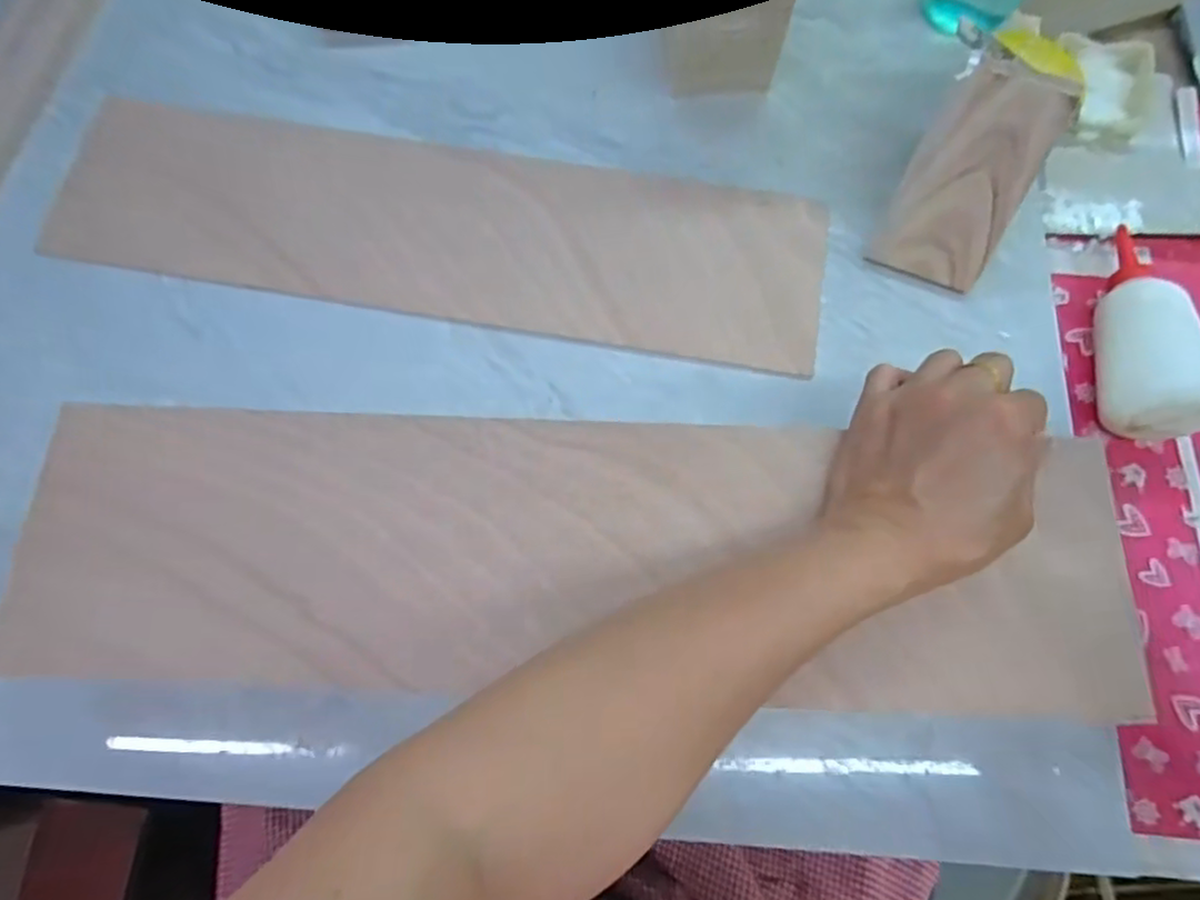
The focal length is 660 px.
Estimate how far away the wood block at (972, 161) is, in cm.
43.2
